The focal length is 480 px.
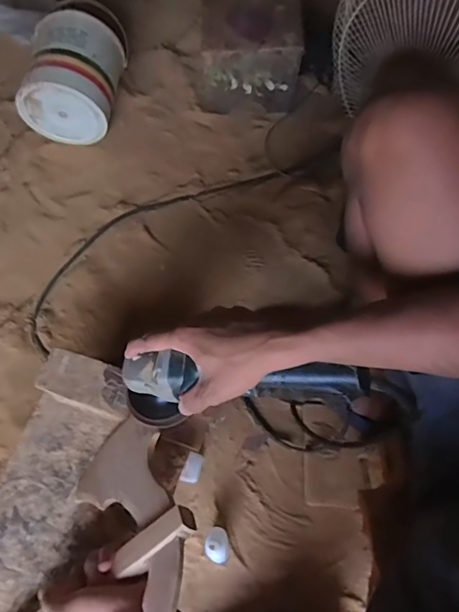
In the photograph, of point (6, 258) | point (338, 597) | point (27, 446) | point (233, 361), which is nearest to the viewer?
point (233, 361)

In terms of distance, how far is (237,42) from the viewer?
0.88 meters

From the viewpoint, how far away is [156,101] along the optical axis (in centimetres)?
105.2

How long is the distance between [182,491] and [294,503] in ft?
0.56

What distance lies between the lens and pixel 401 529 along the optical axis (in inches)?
19.76

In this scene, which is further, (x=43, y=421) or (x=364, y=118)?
(x=43, y=421)

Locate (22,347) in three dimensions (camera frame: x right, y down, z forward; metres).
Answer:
(-0.361, 0.071, 0.819)

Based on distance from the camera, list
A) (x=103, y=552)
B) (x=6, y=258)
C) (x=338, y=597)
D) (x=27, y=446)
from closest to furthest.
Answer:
(x=103, y=552), (x=27, y=446), (x=338, y=597), (x=6, y=258)

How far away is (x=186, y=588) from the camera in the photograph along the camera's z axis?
0.70 metres

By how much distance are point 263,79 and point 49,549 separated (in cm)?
88.3

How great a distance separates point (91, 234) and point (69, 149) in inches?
8.32

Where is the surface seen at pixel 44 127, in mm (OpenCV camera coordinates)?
(-380, -363, 950)

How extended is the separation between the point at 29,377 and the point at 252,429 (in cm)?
38.2

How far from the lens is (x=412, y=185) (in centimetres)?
41.8

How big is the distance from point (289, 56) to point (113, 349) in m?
0.64

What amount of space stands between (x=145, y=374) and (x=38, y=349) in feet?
1.31

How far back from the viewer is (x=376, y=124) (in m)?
0.43

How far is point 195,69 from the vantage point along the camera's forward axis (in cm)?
107.7

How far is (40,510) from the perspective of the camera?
0.58 metres

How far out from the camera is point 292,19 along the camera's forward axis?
92.8 cm

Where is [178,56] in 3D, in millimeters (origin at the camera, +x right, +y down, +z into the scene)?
(-122, -574, 1085)

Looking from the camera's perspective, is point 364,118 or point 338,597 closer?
point 364,118

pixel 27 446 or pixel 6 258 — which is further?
pixel 6 258
